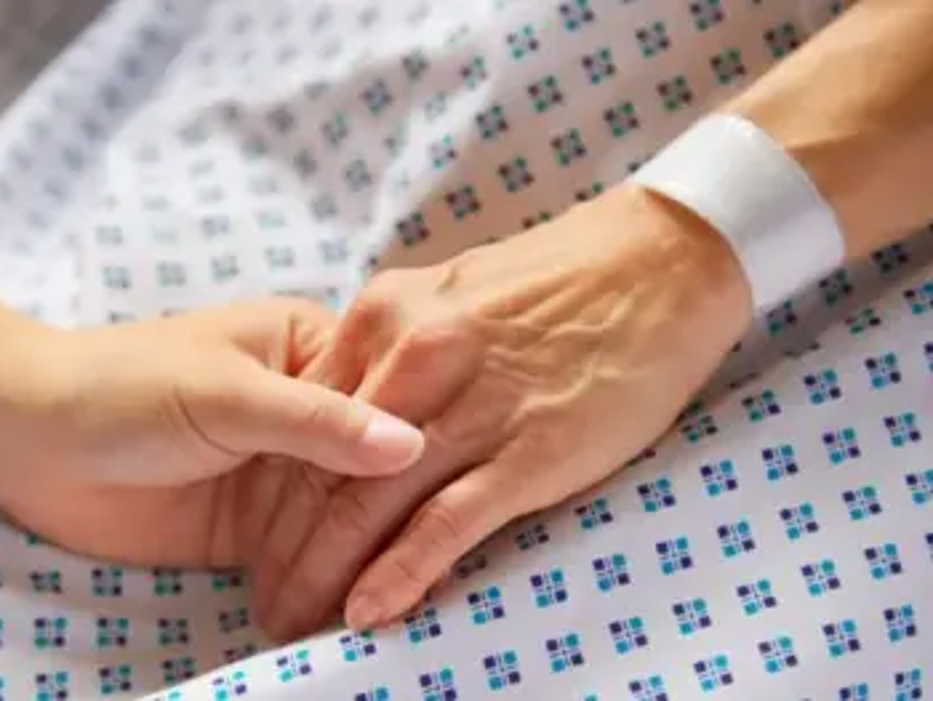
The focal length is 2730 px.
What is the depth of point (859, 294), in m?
0.838
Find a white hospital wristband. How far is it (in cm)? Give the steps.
Location: (750, 203)
Edges: (681, 137), (825, 273)
Size in the image = sqrt((825 - 681)**2 + (273 - 137)**2) = 198 px
Physical size ~ 5.8 cm
Depth = focal length * physical size / size in the image = 2730 * 5.8 / 198 = 80.0 cm
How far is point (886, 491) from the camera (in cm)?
78.8
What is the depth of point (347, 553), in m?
0.798
